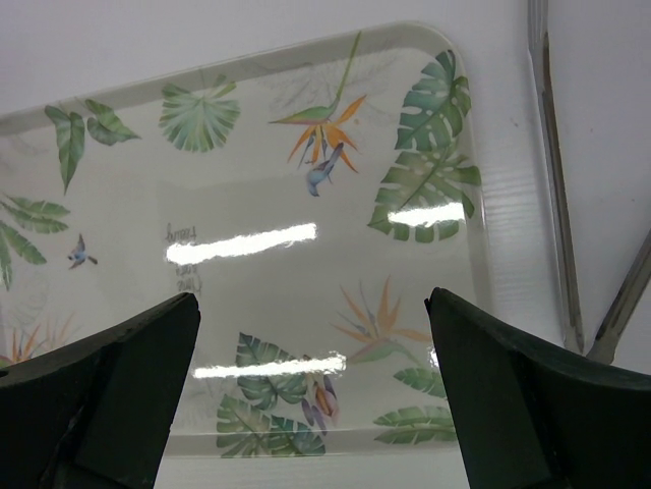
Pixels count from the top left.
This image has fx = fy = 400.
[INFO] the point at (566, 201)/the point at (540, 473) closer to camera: The point at (540, 473)
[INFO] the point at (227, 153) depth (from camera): 31 centimeters
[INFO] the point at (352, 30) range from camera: 29 centimeters
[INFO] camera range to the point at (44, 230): 35 centimeters
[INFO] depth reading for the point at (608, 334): 27 centimeters
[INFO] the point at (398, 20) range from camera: 29 centimeters
